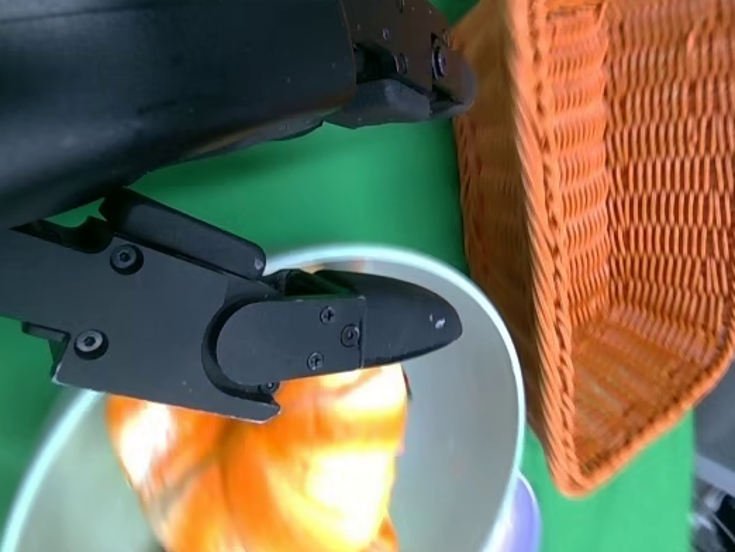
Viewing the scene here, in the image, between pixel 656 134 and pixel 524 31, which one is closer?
pixel 524 31

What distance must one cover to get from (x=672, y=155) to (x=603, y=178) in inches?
1.73

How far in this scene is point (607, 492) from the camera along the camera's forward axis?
0.516 m

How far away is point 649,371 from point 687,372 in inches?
0.97

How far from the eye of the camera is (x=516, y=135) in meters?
0.237

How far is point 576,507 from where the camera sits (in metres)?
0.491

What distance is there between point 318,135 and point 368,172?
3.7cm

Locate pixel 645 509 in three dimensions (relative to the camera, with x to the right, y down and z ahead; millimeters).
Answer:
(285, 239, 569)

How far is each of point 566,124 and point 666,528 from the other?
501mm

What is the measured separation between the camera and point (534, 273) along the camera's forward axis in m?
0.256

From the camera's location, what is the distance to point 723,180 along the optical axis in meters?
0.342

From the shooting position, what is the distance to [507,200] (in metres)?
0.274

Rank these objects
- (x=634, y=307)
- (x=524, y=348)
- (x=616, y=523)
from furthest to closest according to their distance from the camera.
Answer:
(x=616, y=523) > (x=634, y=307) > (x=524, y=348)

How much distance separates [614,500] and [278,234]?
1.452ft

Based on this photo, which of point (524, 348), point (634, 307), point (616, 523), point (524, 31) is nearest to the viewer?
point (524, 31)

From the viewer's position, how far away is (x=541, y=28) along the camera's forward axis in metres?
0.221

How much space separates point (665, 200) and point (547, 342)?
0.174 meters

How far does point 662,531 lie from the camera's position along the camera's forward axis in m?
0.603

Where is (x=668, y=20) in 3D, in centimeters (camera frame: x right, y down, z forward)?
(18.0, -15.3, 32.1)

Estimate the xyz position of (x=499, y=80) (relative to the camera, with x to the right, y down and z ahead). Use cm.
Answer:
(6.0, -8.8, 24.6)

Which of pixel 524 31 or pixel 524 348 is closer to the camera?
pixel 524 31

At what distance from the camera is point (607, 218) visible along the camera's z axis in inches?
15.28

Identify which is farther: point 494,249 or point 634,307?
point 634,307
